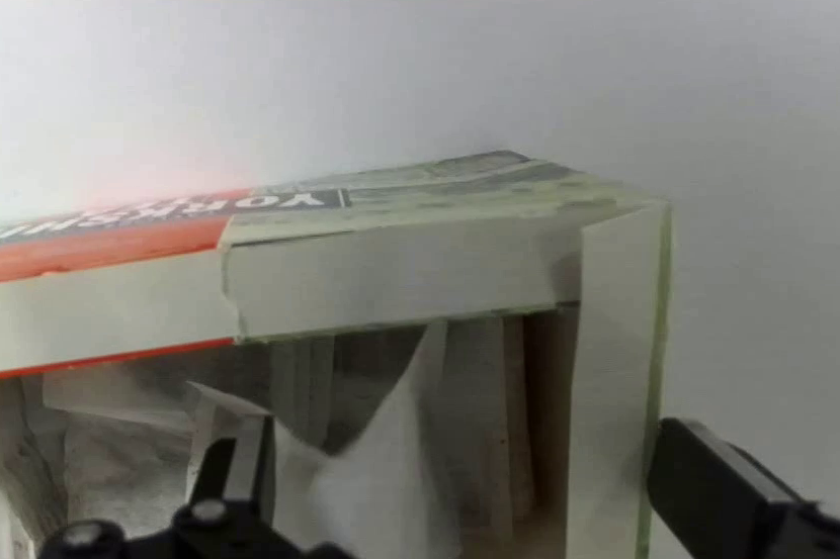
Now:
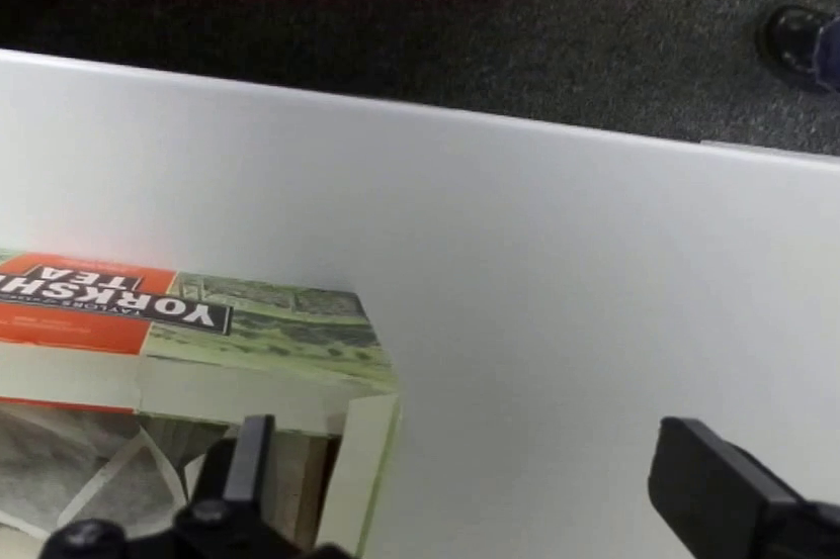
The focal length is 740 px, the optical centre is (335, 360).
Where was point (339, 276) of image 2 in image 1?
[480, 129]
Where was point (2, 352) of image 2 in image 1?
[14, 294]
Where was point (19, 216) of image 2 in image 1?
[51, 167]
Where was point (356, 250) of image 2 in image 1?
[495, 84]
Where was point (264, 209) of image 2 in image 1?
[355, 63]
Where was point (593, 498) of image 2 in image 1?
out of view
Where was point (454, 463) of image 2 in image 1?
[700, 356]
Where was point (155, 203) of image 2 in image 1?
[211, 99]
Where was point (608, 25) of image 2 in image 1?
out of view
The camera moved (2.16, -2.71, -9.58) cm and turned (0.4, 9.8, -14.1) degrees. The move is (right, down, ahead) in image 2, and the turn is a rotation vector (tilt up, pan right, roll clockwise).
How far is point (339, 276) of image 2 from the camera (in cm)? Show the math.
Match in image 1: (480, 129)
Lens distortion: small
Without the rotation = (480, 129) rotated by (-0.4, -9.8, 14.1) degrees = (402, 166)
Shift in y = 166 - 276 = -110 px
Pixels from centre = 166 - 360 = -194 px
Depth = (focal length * move down - pixels from centre * move ahead) / shift = (740 * (-2.71) - (-194) * (-9.58)) / (-110) = (-2005.4 - 1858.52) / (-110) = -3863.92 / (-110) = 35.1 cm
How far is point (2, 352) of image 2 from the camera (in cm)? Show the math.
Match in image 1: (14, 294)
Lens distortion: small
Without the rotation = (14, 294) rotated by (-0.4, -9.8, 14.1) degrees = (-120, 193)
Shift in y = 193 - 352 = -159 px
Pixels from centre = 193 - 360 = -167 px
Depth = (focal length * move down - pixels from centre * move ahead) / shift = (740 * (-2.71) - (-167) * (-9.58)) / (-159) = (-2005.4 - 1599.86) / (-159) = -3605.26 / (-159) = 22.7 cm
